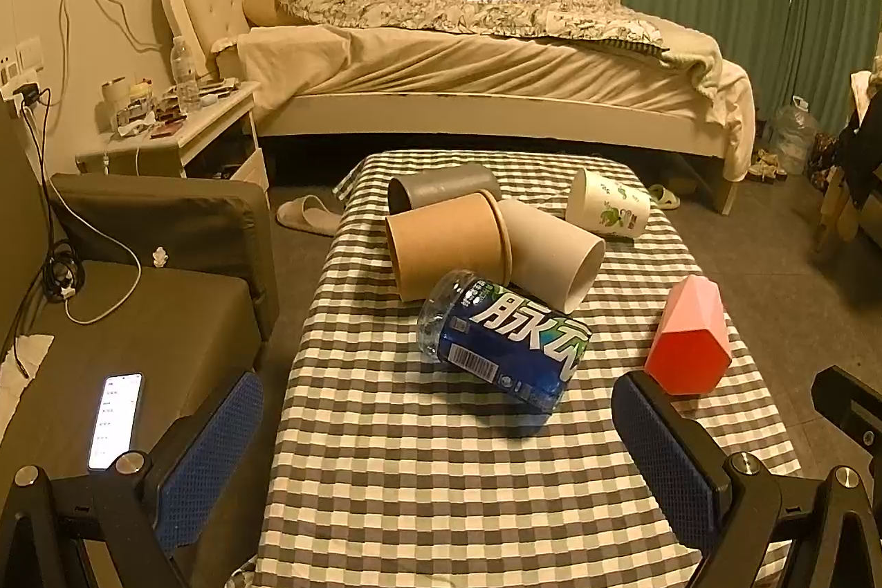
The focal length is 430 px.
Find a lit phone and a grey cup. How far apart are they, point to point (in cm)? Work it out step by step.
Lit phone: pixel (115, 419), depth ≈ 42.4 cm
Grey cup: pixel (442, 187), depth ≈ 39.4 cm
Difference in the image plane ≈ 52.6 cm
Depth difference = 42.4 - 39.4 = 3.0 cm
Straight-line distance = √(difference in the image plane² + depth difference²) = √(52.6² + 3.0²) = 52.7 cm
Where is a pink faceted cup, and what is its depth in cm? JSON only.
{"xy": [691, 340], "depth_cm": 25.3}
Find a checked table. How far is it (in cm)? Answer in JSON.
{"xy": [452, 506], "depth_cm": 22.1}
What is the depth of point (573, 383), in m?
0.294
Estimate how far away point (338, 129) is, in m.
1.305
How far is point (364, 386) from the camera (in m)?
0.292
